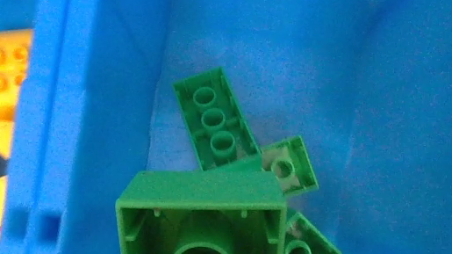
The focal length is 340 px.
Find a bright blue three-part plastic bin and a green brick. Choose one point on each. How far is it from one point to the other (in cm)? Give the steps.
Bright blue three-part plastic bin: at (356, 60), depth ≈ 21.4 cm
Green brick: at (221, 138), depth ≈ 18.6 cm
Gap across the image ≈ 10.2 cm
Depth gap = 21.4 − 18.6 = 2.8 cm
Distance = √(gap across the image² + depth gap²) = √(10.2² + 2.8²) = 10.6 cm
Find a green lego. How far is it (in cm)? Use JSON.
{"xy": [202, 235], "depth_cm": 6.7}
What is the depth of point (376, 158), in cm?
17.8
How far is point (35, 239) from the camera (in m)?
0.113
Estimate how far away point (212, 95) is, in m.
0.199
